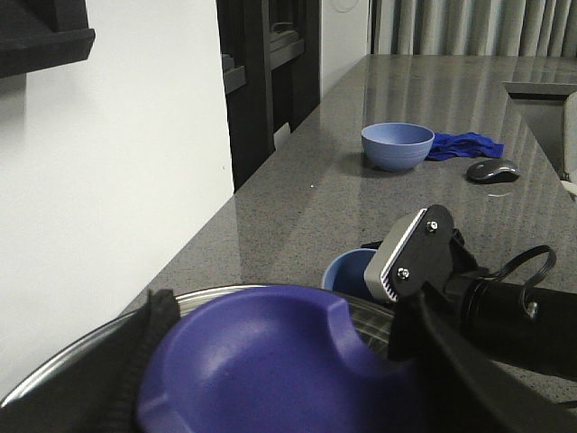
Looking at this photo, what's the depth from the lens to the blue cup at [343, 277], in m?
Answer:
Its depth is about 0.423m.
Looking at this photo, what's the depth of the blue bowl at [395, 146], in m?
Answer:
Its depth is about 0.837m.
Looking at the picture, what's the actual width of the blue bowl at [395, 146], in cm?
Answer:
Somewhere near 12.8cm.
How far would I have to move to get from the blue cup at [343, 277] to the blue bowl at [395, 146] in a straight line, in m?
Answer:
It comes to 0.472m.
